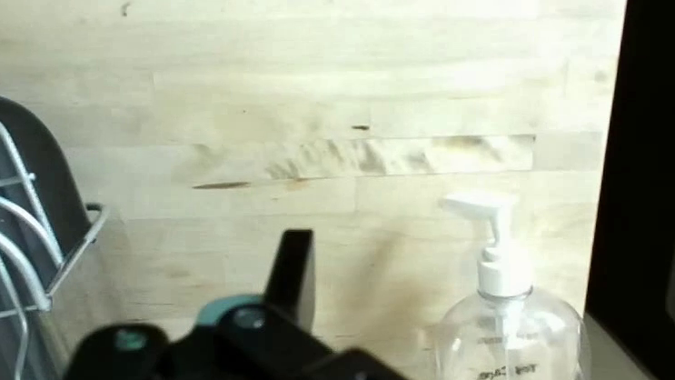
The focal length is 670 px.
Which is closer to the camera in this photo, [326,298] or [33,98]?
[33,98]

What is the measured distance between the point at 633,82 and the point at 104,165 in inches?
34.44

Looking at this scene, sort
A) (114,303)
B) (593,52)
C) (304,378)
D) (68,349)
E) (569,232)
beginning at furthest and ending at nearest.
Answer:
(569,232) → (593,52) → (114,303) → (68,349) → (304,378)

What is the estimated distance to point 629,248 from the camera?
1127mm

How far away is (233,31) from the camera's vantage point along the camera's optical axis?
1.209 feet

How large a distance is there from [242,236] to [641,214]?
0.859 metres

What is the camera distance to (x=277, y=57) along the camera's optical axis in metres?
0.375

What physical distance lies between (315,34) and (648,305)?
0.962m

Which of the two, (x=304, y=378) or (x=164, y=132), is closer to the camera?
(x=304, y=378)

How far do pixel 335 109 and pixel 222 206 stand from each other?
92 millimetres

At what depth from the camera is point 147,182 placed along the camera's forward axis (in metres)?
0.399

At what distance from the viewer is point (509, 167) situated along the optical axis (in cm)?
40.9

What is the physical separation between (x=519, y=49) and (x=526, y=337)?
200 millimetres

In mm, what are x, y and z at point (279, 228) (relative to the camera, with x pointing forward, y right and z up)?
(416, -36, -24)

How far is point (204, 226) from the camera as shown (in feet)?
1.353

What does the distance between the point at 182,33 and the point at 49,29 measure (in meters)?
0.069

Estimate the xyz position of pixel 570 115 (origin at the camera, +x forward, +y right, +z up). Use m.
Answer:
(0.398, 0.142, 0.045)

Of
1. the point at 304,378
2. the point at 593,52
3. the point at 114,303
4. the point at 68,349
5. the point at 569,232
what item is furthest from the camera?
the point at 569,232

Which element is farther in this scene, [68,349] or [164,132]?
[164,132]

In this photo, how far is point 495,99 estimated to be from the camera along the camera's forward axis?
391 millimetres

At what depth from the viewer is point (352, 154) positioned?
1.312ft

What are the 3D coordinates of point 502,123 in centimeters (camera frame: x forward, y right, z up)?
(39.7, 10.0, 4.0)

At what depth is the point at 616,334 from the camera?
1240 millimetres
